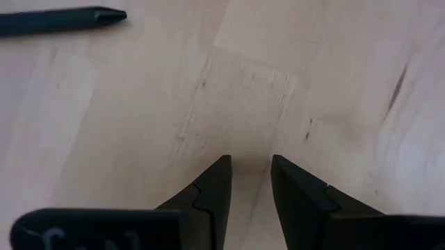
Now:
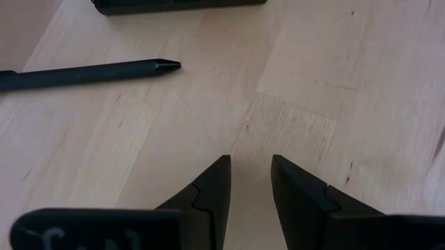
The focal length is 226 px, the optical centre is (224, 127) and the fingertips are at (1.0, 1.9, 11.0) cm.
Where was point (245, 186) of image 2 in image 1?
[203, 147]
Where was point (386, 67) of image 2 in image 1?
[348, 19]
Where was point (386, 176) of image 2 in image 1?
[344, 131]
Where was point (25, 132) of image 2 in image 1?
out of view
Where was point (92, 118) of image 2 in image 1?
[24, 77]
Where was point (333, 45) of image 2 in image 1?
out of view
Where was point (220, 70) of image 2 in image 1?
[173, 22]
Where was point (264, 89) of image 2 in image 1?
[222, 44]
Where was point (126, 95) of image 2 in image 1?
[63, 50]
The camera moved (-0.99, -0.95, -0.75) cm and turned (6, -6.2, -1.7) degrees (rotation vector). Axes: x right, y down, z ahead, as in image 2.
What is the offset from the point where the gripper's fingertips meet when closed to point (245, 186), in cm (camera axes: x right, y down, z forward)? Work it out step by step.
In image 1: (203, 147)
Lens distortion: small
With the camera's turn undone = (203, 147) rotated by (-6, 6.2, 1.7) degrees = (226, 171)
Disparity in x = 226 - 245 = -19 px
Pixels from centre = 226 - 224 = 2 px
Depth = (focal length * move right - pixels from centre * move ahead) / disparity = (226 * (-0.99) - 2 * (-0.75)) / (-19) = (-223.74 - (-1.5)) / (-19) = -222.24 / (-19) = 11.7 cm
Right of the camera = (x - centre x) * depth / focal length = (245 - 224) * 11.7 / 226 = 1.1 cm
Down from the camera = (y - centre y) * depth / focal length = (186 - 127) * 11.7 / 226 = 3.1 cm
Offset = (right, down, depth) - fingertips = (1.1, 3.1, 11.7) - (1.0, 1.9, 11.0) = (0.1, 1.2, 0.7) cm
Is that point where the fingertips would close? maybe
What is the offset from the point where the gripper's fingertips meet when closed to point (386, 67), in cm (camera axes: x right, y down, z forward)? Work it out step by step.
In image 1: (348, 19)
Lens distortion: small
With the camera's turn undone = (348, 19) rotated by (-6, 6.2, 1.7) degrees = (378, 45)
Disparity in y = 45 - 67 = -22 px
Pixels from centre = 45 - 127 = -82 px
Depth = (focal length * move down - pixels from centre * move ahead) / disparity = (226 * (-0.95) - (-82) * (-0.75)) / (-22) = (-214.7 - 61.5) / (-22) = -276.2 / (-22) = 12.6 cm
Right of the camera ≈ 9.2 cm
Down from the camera ≈ -3.4 cm
Offset = (right, down, depth) - fingertips = (9.2, -3.4, 12.6) - (1.0, 1.9, 11.0) = (8.2, -5.3, 1.6) cm
Is that point where the fingertips would close? no
